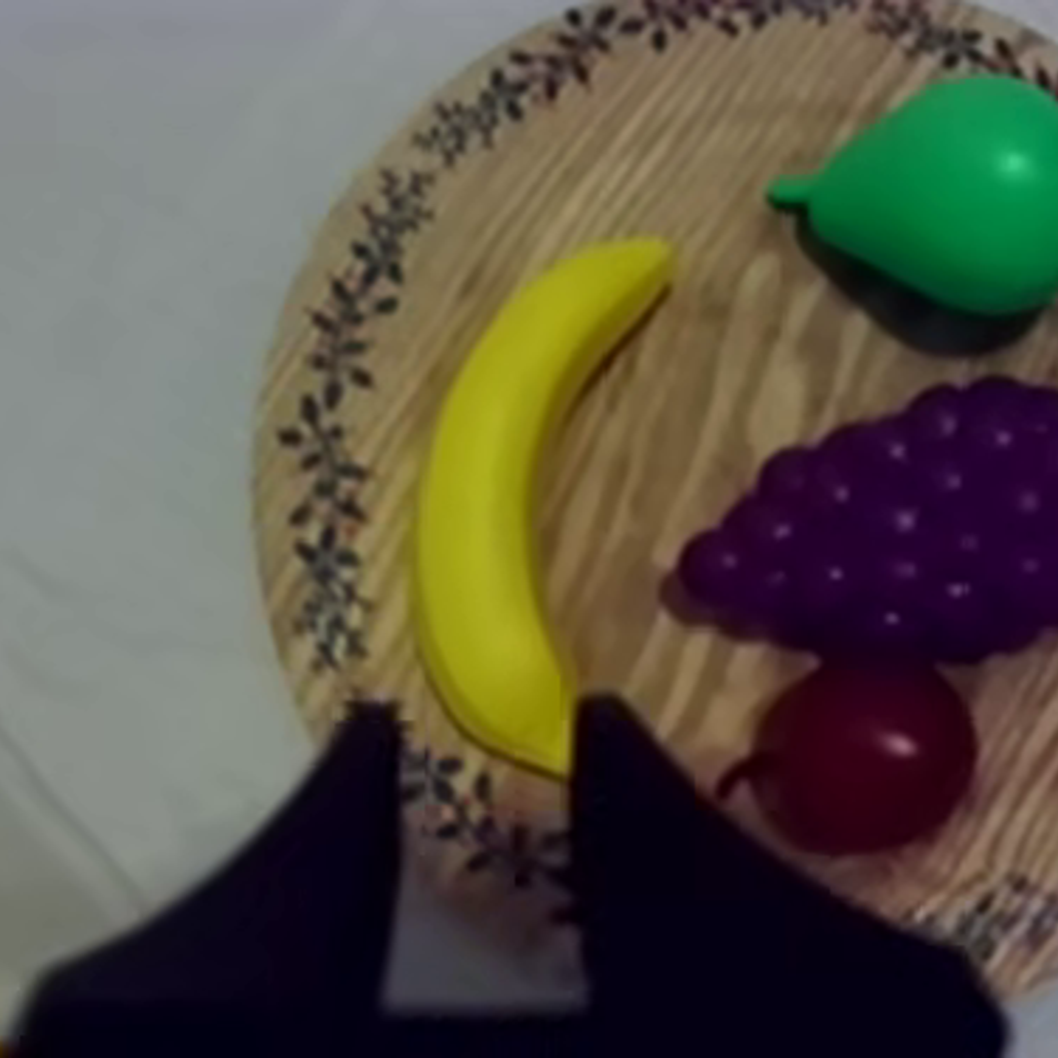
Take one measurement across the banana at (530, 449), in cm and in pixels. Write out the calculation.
Actual size ≈ 13.4 cm
Edge pixels: (470, 739), (571, 254)
Size in the image = √((571 - 470)² + (739 - 254)²) = 495 px
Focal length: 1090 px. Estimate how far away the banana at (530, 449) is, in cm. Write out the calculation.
Distance = focal length × actual size / size in the image = 1090 × 13.4 / 495 = 29.5 cm
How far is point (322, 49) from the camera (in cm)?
36.6
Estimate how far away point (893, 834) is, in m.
0.247
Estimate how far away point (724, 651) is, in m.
0.294
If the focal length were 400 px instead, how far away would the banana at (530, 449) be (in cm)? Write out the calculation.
Distance = focal length × actual size / size in the image = 400 × 13.4 / 495 = 10.8 cm
